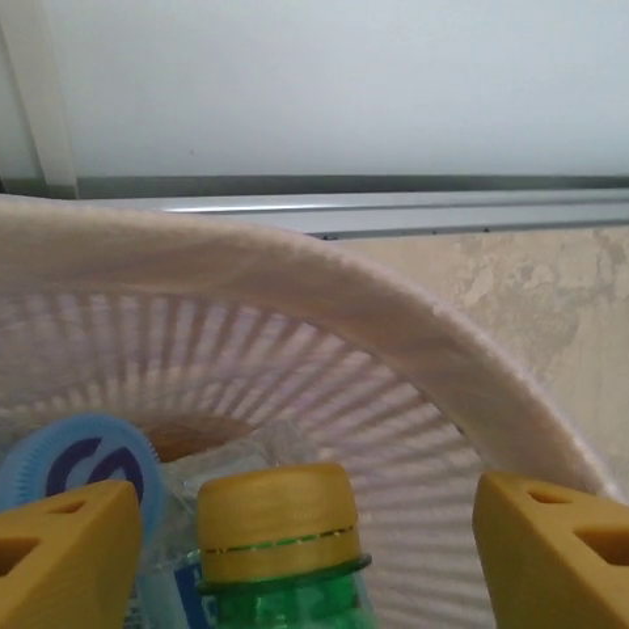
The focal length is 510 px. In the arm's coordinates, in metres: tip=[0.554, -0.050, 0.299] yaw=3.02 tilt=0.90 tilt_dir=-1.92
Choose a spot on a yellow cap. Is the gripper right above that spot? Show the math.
Yellow cap: at (274, 523)
Where the gripper would land: (296, 498)
Error right in the picture ≈ -0.003 m
Error up in the picture ≈ -0.004 m
Picture right, in the arm's axes = (cos(yaw), sin(yaw)) = (cos(3.02), sin(3.02)) = (-0.993, 0.121)
Picture up, in the arm's axes = (-sin(yaw), cos(yaw)) = (-0.121, -0.993)
Move = error right × picture right + error up × picture up = -0.003 × (-0.993, 0.121) + (-0.004) × (-0.121, -0.993) = (0.003, 0.004) m
Goal = tip + move = (0.554, -0.050) + (0.003, 0.004) = (0.557, -0.046) m
Length of the move = √(0.003² + 0.004²) = 0.005 m
Lined up (within 0.02 m)? 0.005 < 0.02, so yes
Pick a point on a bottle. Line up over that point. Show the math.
Bottle: at (283, 557)
Where the gripper would land: (296, 498)
Error right in the picture ≈ -0.002 m
Error up in the picture ≈ -0.010 m
Picture right, in the arm's axes = (cos(yaw), sin(yaw)) = (cos(3.02), sin(3.02)) = (-0.993, 0.121)
Picture up, in the arm's axes = (-sin(yaw), cos(yaw)) = (-0.121, -0.993)
Move = error right × picture right + error up × picture up = -0.002 × (-0.993, 0.121) + (-0.010) × (-0.121, -0.993) = (0.003, 0.010) m
Goal = tip + move = (0.554, -0.050) + (0.003, 0.010) = (0.557, -0.040) m
Length of the move = √(0.003² + 0.010²) = 0.010 m
Lined up to begin with (within 0.02 m)? 0.010 < 0.02, so yes
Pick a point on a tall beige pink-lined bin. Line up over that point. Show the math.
Tall beige pink-lined bin: at (345, 366)
Where the gripper would land: (296, 498)
Error right in the picture ≈ 0.019 m
Error up in the picture ≈ 0.035 m
Picture right, in the arm's axes = (cos(yaw), sin(yaw)) = (cos(3.02), sin(3.02)) = (-0.993, 0.121)
Picture up, in the arm's axes = (-sin(yaw), cos(yaw)) = (-0.121, -0.993)
Move = error right × picture right + error up × picture up = 0.019 × (-0.993, 0.121) + 0.035 × (-0.121, -0.993) = (-0.023, -0.032) m
Goal = tip + move = (0.554, -0.050) + (-0.023, -0.032) = (0.531, -0.082) m
Length of the move = √((-0.023)² + (-0.032)²) = 0.039 m
Lined up to begin with (within 0.02 m)? 0.039 ≥ 0.02, so no
